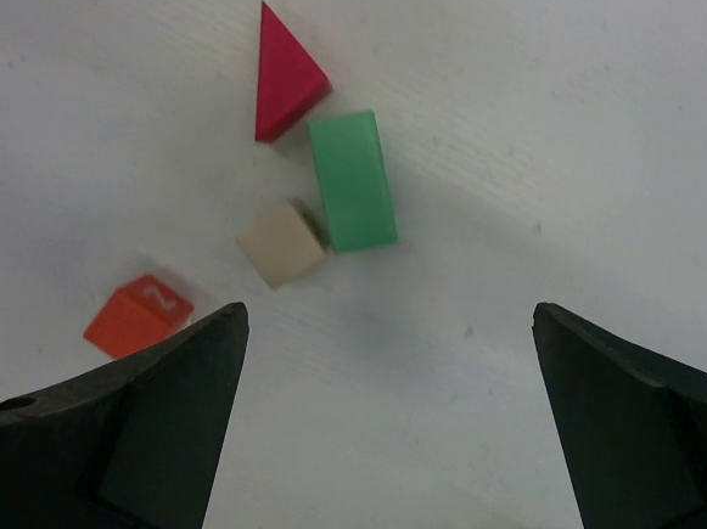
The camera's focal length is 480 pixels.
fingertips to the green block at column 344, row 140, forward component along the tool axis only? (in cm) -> 8.1 cm
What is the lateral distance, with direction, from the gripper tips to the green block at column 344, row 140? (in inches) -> left 0.8 in
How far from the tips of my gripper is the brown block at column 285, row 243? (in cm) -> 7.8 cm
